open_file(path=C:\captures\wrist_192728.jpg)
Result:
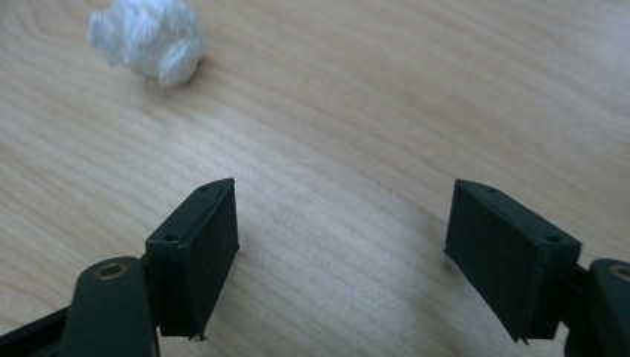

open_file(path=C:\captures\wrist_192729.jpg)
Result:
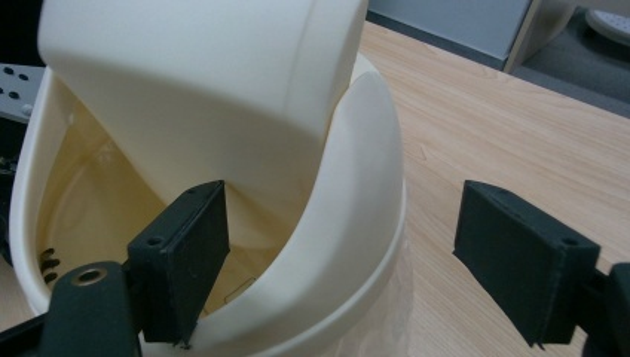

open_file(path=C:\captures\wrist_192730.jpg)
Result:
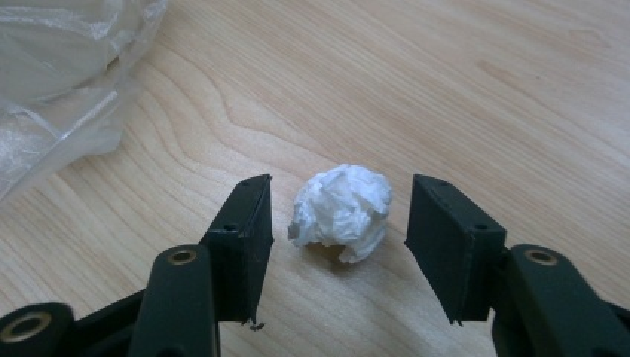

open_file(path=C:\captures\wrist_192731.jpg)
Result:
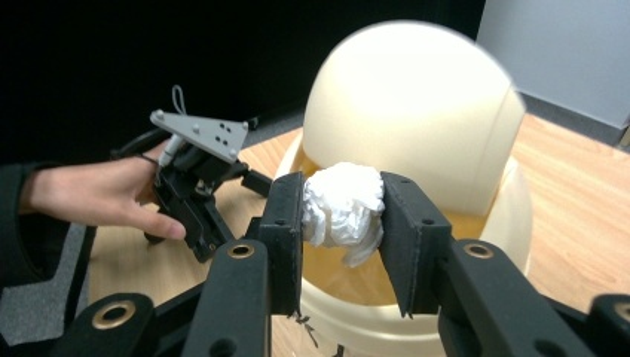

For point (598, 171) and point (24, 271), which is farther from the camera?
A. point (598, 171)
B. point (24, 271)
A
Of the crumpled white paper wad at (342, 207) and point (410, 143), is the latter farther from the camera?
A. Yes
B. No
A
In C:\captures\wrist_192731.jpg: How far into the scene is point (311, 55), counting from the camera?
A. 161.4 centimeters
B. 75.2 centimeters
A
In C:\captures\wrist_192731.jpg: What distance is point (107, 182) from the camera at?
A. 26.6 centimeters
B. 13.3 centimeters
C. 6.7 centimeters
A
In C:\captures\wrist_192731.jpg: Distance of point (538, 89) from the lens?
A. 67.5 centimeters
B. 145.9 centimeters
B
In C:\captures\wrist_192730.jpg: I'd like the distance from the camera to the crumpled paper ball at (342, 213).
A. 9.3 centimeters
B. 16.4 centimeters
A
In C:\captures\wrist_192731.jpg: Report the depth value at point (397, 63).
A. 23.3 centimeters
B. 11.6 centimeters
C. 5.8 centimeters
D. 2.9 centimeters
B
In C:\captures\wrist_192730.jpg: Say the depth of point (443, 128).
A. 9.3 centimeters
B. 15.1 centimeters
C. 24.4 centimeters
B
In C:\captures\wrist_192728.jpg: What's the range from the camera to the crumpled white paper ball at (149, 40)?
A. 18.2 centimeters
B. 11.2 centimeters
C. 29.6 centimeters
B
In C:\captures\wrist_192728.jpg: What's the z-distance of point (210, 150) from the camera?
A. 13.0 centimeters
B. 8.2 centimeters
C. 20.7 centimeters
A
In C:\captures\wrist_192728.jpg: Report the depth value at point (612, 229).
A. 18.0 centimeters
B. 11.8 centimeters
B
